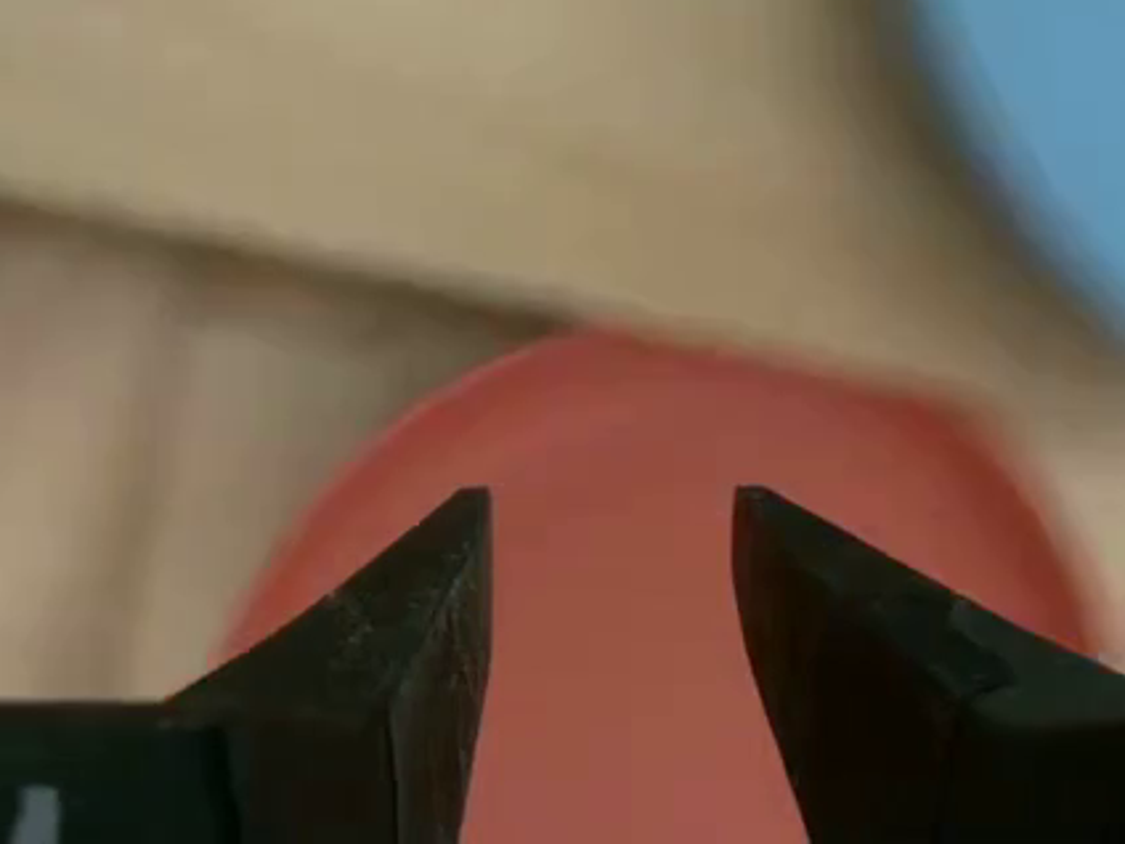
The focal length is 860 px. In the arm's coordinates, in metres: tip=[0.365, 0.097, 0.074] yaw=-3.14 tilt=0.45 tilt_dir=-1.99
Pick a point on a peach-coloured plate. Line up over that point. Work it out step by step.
Peach-coloured plate: pixel (614, 431)
Where the gripper would land: (520, 471)
Offset right in the picture ≈ 0.020 m
Offset up in the picture ≈ 0.009 m
Picture right, in the arm's axes = (cos(yaw), sin(yaw)) = (cos(-3.14), sin(-3.14)) = (-1.000, -0.002)
Picture up, in the arm's axes = (-sin(yaw), cos(yaw)) = (0.002, -1.000)
Move = offset right × picture right + offset up × picture up = 0.020 × (-1.000, -0.002) + 0.009 × (0.002, -1.000) = (-0.020, -0.009) m
Goal = tip + move = (0.365, 0.097) + (-0.020, -0.009) = (0.345, 0.088) m
Distance to move = √((-0.020)² + (-0.009)²) = 0.022 m
Lined up already (within 0.02 m)? 0.022 ≥ 0.02, so no
